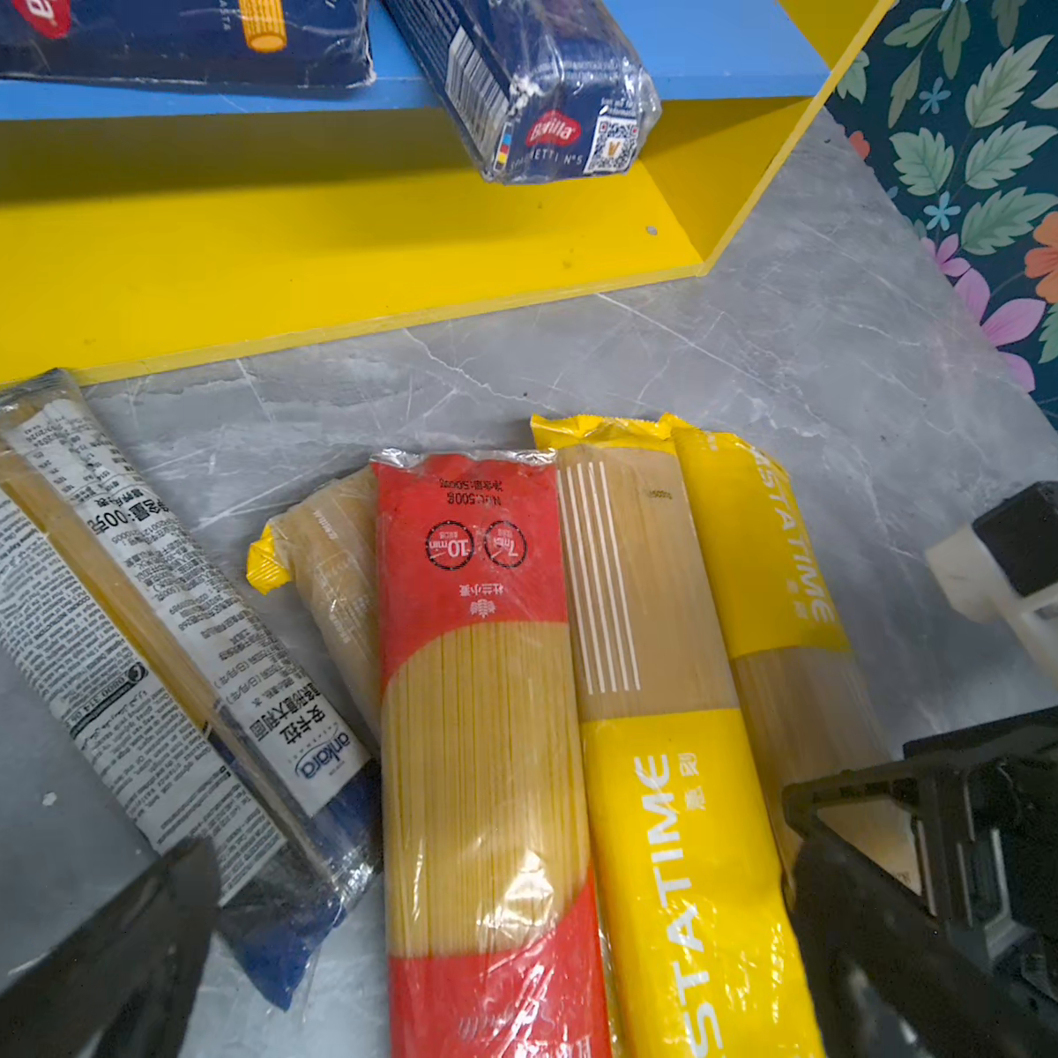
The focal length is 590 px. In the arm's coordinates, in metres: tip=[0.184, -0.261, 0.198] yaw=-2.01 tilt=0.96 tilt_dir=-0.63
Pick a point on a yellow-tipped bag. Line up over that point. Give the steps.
Yellow-tipped bag: at (711, 986)
Where the gripper would land: (401, 866)
Offset right in the picture ≈ 0.119 m
Offset up in the picture ≈ -0.040 m
Picture right, in the arm's axes = (cos(yaw), sin(yaw)) = (cos(-2.01), sin(-2.01)) = (-0.425, -0.905)
Picture up, in the arm's axes = (-sin(yaw), cos(yaw)) = (0.905, -0.425)
Move = offset right × picture right + offset up × picture up = 0.119 × (-0.425, -0.905) + (-0.040) × (0.905, -0.425) = (-0.087, -0.091) m
New position = tip + move = (0.184, -0.261) + (-0.087, -0.091) = (0.097, -0.352) m
Distance to move = √((-0.087)² + (-0.091)²) = 0.126 m
Already lined up (within 0.02 m)? 0.126 ≥ 0.02, so no
